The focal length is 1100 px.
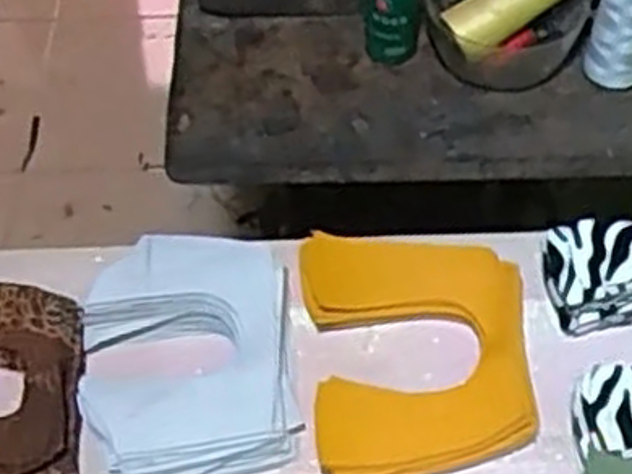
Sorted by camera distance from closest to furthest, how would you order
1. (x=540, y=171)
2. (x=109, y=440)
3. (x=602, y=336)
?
(x=109, y=440) < (x=602, y=336) < (x=540, y=171)

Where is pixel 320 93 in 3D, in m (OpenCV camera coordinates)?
(0.003, -0.113, 0.860)

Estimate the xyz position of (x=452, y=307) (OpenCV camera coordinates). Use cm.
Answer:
(8.5, 4.4, 68.4)

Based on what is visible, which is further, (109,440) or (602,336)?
(602,336)

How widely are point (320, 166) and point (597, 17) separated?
0.235 meters

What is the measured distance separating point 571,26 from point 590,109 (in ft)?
0.222

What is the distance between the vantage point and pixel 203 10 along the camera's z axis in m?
0.912

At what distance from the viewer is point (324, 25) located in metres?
0.912

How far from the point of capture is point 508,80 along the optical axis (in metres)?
0.849

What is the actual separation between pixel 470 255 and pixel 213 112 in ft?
0.849

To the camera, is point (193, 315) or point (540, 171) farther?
point (540, 171)

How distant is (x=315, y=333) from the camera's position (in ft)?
2.289

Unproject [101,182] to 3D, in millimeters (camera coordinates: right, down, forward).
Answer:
(-364, -93, 1860)

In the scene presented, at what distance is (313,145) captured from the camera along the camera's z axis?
0.813 meters

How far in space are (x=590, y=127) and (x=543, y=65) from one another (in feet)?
0.194

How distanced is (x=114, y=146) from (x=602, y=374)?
139.2cm

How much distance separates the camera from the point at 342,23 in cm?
91.1

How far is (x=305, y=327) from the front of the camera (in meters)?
0.697

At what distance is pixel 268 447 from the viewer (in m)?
0.628

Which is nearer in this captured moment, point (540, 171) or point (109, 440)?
point (109, 440)

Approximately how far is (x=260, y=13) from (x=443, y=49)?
155 mm

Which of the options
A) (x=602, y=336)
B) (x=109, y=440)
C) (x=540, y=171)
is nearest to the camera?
(x=109, y=440)

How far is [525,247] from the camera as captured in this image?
0.724 meters
